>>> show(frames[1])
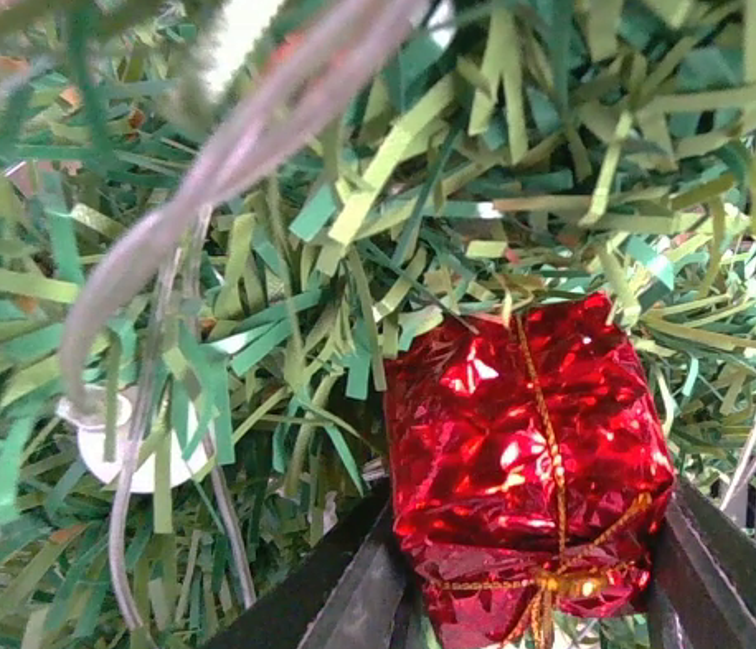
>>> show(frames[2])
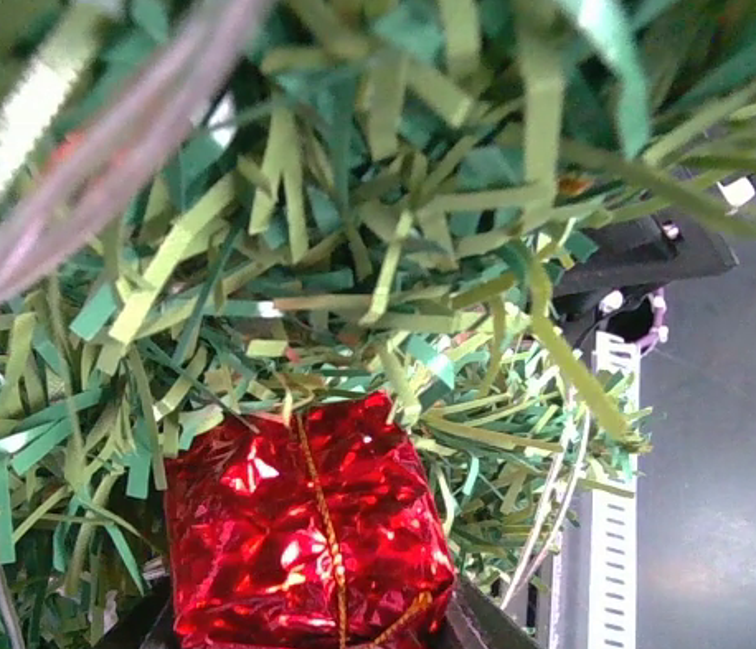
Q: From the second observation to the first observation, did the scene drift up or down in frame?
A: up
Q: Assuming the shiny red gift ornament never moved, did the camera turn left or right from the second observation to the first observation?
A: left
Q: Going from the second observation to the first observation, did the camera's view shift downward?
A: yes
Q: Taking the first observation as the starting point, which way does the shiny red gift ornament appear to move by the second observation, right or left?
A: left
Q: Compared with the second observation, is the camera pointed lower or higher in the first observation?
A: lower
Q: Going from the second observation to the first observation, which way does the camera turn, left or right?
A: left
